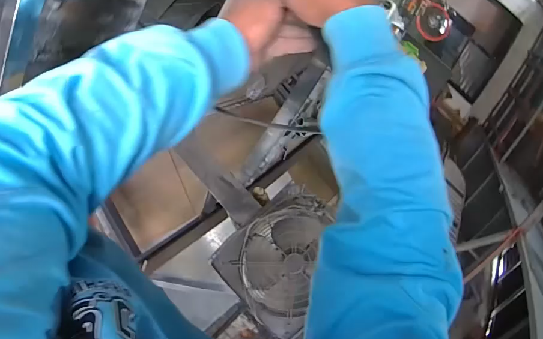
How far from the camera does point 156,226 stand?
1.789 metres

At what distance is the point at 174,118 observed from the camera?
0.303m

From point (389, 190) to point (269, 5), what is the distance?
0.209 m

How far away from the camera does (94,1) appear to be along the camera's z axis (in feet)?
1.092

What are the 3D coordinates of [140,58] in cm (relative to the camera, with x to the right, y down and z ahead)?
(-10.8, -9.3, 28.6)

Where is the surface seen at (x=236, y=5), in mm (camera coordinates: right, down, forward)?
(-28, -157, 335)

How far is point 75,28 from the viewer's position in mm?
338

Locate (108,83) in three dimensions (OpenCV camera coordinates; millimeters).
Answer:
(-121, -63, 252)

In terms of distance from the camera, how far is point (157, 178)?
1873 mm

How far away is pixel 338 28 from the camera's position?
32.2cm

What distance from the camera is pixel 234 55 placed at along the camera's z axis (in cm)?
33.5

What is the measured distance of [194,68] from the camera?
30.1 cm

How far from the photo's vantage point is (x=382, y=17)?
1.024 feet
